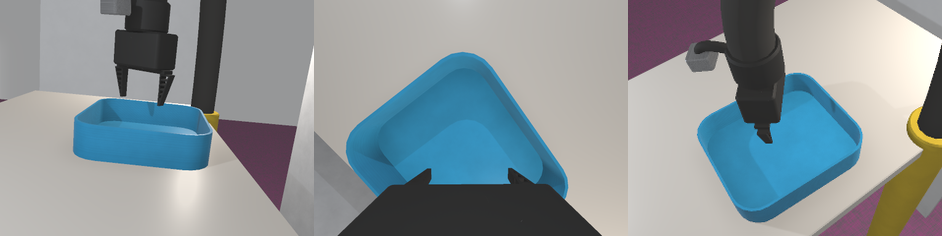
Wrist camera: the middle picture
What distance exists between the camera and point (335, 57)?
19.1 cm

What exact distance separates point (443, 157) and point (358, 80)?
0.177 metres

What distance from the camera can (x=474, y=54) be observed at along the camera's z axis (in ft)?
0.476

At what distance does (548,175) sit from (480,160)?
0.355 ft

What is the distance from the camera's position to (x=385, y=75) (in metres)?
0.196

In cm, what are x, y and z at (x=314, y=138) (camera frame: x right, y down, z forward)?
(-64.0, 8.3, 51.7)

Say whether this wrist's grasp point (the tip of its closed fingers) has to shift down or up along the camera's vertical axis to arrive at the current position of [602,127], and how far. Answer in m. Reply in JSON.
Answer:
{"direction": "up", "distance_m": 0.045}

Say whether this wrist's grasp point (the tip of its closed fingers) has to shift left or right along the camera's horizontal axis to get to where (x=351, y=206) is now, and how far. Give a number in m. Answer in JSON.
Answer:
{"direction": "left", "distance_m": 0.440}

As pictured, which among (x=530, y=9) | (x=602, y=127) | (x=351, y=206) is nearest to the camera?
(x=530, y=9)

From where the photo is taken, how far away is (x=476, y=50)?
195 mm

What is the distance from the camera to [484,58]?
0.643ft

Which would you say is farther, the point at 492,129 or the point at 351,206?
the point at 351,206

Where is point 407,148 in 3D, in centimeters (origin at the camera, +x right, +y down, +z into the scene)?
(-10.2, 4.9, 20.5)

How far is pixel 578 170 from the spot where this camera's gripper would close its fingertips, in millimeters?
206

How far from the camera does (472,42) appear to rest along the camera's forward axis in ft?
0.634

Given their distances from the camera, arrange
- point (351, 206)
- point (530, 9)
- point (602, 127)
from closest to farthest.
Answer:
point (530, 9)
point (602, 127)
point (351, 206)

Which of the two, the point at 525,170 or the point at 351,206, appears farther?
the point at 351,206

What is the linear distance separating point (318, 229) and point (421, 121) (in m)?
0.517

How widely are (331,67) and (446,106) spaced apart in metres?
0.184

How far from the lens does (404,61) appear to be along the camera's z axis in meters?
0.194

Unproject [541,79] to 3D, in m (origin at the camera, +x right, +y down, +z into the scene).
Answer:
(0.111, -0.061, 0.201)

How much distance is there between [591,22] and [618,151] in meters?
0.215

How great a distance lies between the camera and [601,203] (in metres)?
0.225

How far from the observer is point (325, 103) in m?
0.198

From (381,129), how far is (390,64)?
0.332 feet

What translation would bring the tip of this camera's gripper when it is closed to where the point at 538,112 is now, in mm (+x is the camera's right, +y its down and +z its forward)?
(111, -70, 69)
